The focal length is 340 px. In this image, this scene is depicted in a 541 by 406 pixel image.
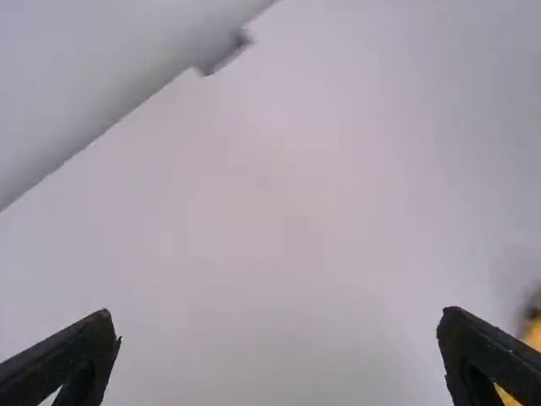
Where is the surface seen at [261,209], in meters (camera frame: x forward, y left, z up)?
(0.271, 0.007, -0.006)

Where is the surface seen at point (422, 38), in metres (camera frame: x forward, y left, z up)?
(0.296, -0.137, 0.148)

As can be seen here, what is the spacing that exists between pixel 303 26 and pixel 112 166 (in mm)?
239

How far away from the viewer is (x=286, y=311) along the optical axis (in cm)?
23.5

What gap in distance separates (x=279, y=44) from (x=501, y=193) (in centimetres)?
24.5

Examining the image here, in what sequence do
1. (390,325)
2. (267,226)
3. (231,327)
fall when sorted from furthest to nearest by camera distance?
(267,226) → (231,327) → (390,325)

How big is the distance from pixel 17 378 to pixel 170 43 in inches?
14.53

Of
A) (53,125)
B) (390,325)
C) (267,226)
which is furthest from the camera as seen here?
(53,125)

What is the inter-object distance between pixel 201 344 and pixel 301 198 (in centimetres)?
13.2

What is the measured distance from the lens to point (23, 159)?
1.155 feet

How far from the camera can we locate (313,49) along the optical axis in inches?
12.78

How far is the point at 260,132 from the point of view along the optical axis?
0.302m

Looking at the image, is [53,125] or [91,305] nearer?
[91,305]

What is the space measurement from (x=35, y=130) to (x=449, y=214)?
1.278 ft

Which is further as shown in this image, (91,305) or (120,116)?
(120,116)

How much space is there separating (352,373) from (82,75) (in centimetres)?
35.7

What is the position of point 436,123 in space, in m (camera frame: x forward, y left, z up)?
(0.261, -0.131, 0.063)

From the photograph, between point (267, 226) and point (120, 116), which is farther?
point (120, 116)

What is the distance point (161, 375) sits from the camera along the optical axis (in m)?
0.240

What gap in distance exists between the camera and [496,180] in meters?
0.232

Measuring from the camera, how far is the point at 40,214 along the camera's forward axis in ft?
1.090

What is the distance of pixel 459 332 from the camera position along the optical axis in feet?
0.273

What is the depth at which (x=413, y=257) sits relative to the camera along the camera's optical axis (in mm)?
227
